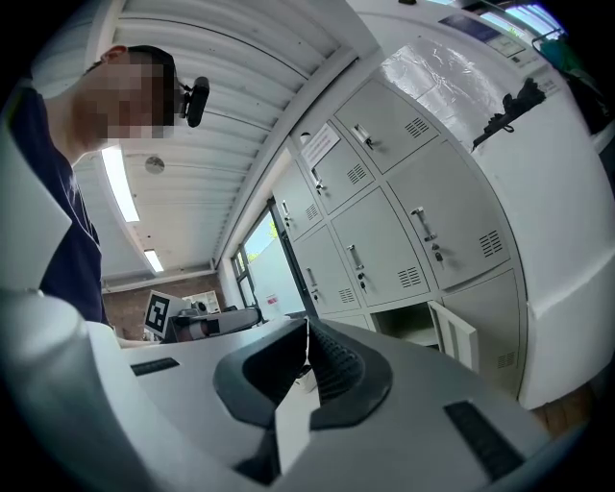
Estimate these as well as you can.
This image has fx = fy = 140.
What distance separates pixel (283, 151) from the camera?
That's 1.436 m.
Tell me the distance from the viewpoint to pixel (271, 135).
Maybe 1.411 m.
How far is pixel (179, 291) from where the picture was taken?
Depth: 3.160 m.
